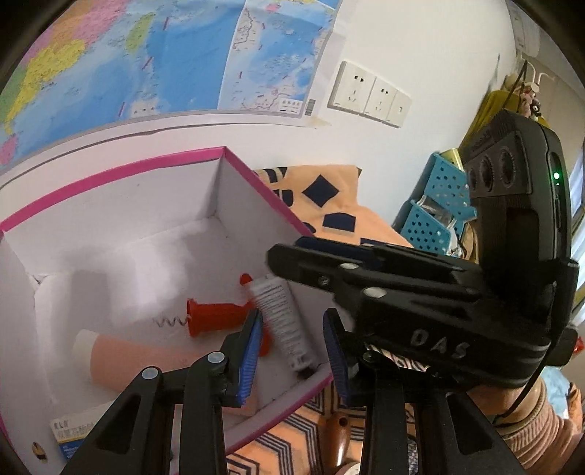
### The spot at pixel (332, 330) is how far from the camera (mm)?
97 mm

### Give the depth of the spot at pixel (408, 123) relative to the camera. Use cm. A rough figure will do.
44 cm

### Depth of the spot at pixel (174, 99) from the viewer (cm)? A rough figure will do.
17 cm

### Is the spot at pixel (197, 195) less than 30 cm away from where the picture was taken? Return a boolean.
True

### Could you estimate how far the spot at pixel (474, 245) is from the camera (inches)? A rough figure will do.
36 in

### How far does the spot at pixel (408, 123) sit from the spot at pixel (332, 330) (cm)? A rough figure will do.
57 cm

